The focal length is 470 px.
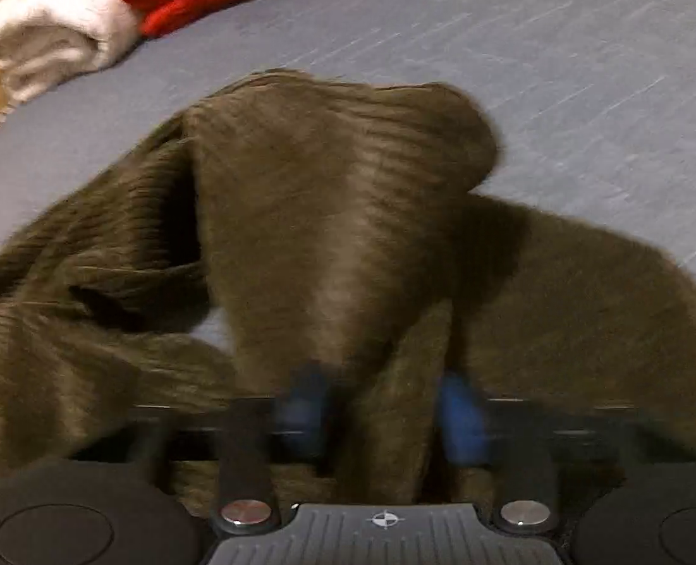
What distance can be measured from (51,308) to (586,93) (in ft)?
1.259

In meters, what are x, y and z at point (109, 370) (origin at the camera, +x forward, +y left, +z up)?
(0.224, 0.126, -0.046)

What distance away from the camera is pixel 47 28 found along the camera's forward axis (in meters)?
0.784

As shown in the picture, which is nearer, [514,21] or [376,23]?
[514,21]

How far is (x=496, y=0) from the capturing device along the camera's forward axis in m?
0.421

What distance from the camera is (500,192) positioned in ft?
0.885

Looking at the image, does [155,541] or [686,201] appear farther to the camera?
[686,201]

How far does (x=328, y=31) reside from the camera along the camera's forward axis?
1.649 feet

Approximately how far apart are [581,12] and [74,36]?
37.83 inches

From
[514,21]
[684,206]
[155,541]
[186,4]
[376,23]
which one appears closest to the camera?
[155,541]

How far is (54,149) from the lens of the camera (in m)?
0.663

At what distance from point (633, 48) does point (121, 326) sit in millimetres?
426

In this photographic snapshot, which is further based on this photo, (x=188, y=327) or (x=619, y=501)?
(x=188, y=327)

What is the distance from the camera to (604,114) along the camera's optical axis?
27.6 cm

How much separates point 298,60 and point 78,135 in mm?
414

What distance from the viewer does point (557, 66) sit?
0.322m

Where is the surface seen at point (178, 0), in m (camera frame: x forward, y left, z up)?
(0.735, 0.330, 0.522)

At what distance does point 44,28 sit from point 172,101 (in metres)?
0.610

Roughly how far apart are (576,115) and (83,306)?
1.101ft

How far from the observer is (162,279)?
0.243 m

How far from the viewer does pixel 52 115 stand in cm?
81.0

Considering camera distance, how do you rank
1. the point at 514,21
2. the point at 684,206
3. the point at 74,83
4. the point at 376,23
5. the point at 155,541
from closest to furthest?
1. the point at 155,541
2. the point at 684,206
3. the point at 514,21
4. the point at 376,23
5. the point at 74,83

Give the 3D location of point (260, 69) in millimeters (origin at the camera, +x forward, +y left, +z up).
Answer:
(502, 105, 243)
